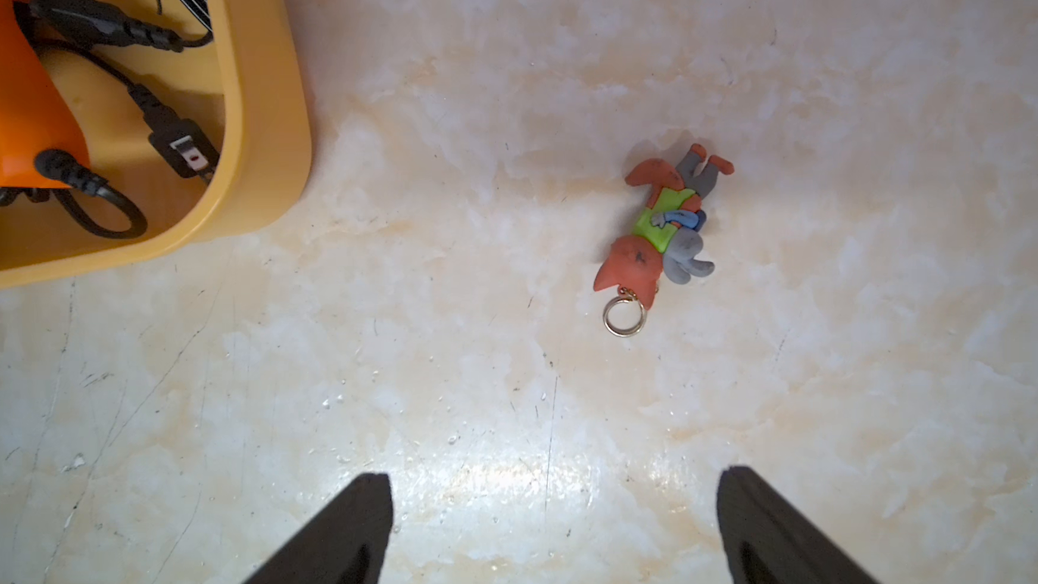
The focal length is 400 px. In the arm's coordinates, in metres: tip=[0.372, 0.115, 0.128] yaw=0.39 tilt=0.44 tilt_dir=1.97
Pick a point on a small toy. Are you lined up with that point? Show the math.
Small toy: at (663, 244)
Where the gripper would land: (550, 371)
Offset right in the picture ≈ 0.052 m
Offset up in the picture ≈ 0.063 m
Picture right, in the arm's axes = (cos(yaw), sin(yaw)) = (cos(0.39), sin(0.39)) = (0.925, 0.380)
Picture up, in the arm's axes = (-sin(yaw), cos(yaw)) = (-0.380, 0.925)
Move = offset right · picture right + offset up · picture up = 0.052 · (0.925, 0.380) + 0.063 · (-0.380, 0.925) = (0.024, 0.078) m
New position = tip + move = (0.372, 0.115) + (0.024, 0.078) = (0.396, 0.193) m
Length of the move = √(0.024² + 0.078²) = 0.082 m
Lined up (within 0.02 m)? 0.082 ≥ 0.02, so no
